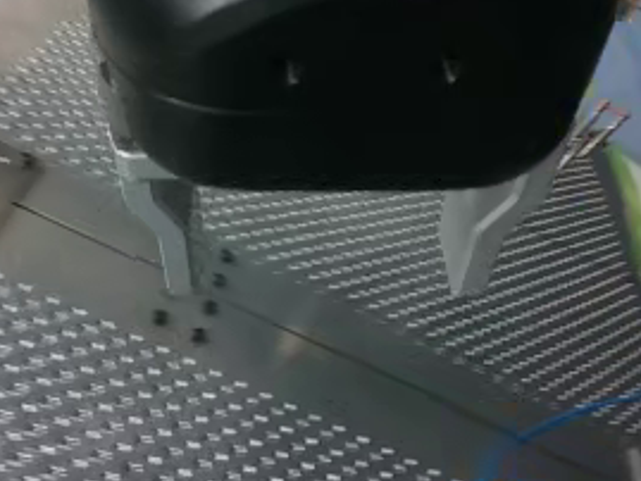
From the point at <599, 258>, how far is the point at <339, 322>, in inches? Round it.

18 in

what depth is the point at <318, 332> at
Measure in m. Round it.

0.57 m

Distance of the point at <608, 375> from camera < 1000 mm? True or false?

True

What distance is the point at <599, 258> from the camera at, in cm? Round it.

90 cm

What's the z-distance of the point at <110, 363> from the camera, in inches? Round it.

18 in

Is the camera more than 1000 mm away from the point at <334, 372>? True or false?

False

